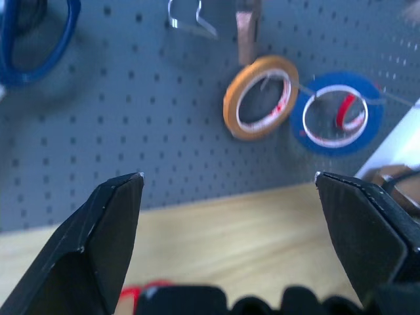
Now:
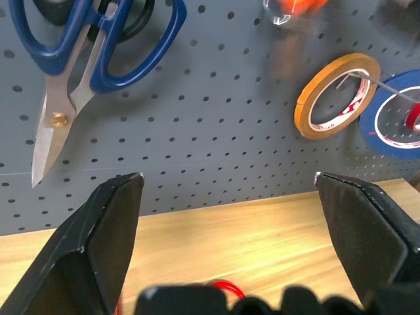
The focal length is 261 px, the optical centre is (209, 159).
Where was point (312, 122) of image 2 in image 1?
[242, 123]
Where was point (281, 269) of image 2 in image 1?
[222, 267]
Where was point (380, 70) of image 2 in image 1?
[298, 72]
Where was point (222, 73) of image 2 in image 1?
[141, 74]
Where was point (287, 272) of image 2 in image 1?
[228, 269]
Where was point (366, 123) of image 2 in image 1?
[296, 123]
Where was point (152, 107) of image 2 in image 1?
[72, 107]
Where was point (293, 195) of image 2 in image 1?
[240, 196]
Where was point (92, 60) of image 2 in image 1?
out of view
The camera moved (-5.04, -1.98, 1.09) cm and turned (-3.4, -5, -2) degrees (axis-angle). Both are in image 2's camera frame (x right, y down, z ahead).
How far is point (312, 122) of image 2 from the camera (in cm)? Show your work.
Same point in image 1: (242, 123)
Lens distortion: small
With the camera's turn undone = (242, 123) rotated by (3.4, 5, 2) degrees = (267, 108)
Disparity in x = 267 - 312 = -45 px
Pixels from centre = 267 - 209 = 58 px
Depth = (focal length * move right - pixels from centre * move ahead) / disparity = (261 * (-5.04) - 58 * 1.09) / (-45) = (-1315.44 - 63.22) / (-45) = -1378.66 / (-45) = 30.6 cm
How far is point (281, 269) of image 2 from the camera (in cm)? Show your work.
Same point in image 1: (222, 267)
Lens distortion: small
With the camera's turn undone = (222, 267) rotated by (3.4, 5, 2) degrees = (241, 251)
Disparity in x = 241 - 281 = -40 px
Pixels from centre = 241 - 209 = 32 px
Depth = (focal length * move right - pixels from centre * move ahead) / disparity = (261 * (-5.04) - 32 * 1.09) / (-40) = (-1315.44 - 34.88) / (-40) = -1350.32 / (-40) = 33.8 cm
